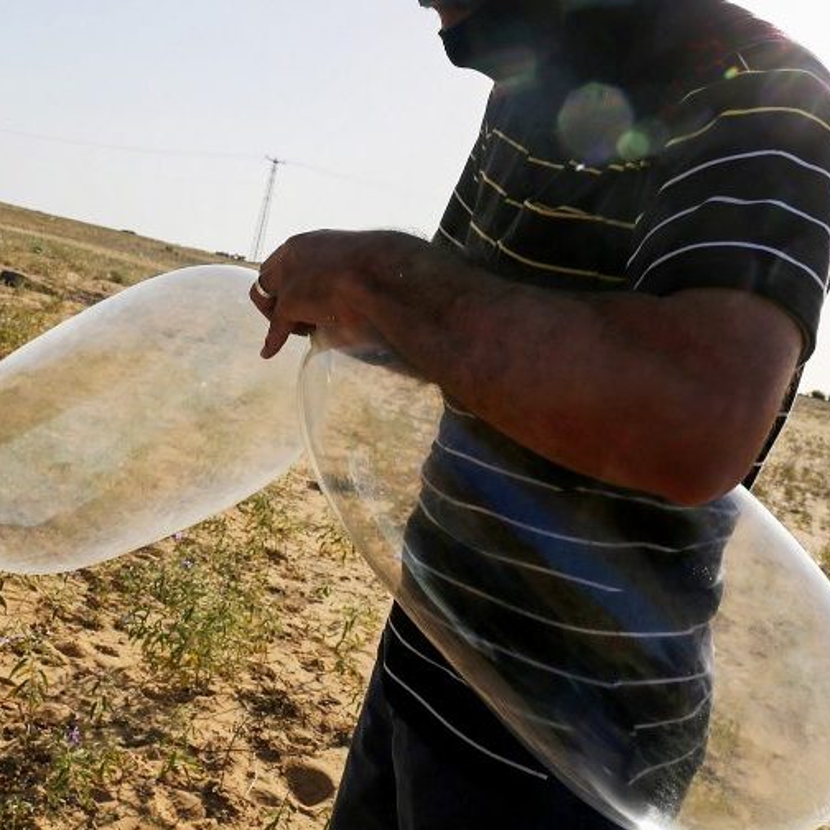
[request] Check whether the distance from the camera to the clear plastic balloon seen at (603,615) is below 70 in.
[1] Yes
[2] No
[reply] 1
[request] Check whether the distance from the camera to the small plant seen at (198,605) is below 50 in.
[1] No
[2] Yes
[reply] 1
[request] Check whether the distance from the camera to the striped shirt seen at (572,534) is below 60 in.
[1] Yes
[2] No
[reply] 1
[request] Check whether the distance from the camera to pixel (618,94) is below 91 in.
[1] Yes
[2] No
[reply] 1
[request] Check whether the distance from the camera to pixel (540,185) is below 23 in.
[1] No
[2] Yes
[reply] 1
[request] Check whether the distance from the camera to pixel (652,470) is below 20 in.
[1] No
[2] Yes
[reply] 1
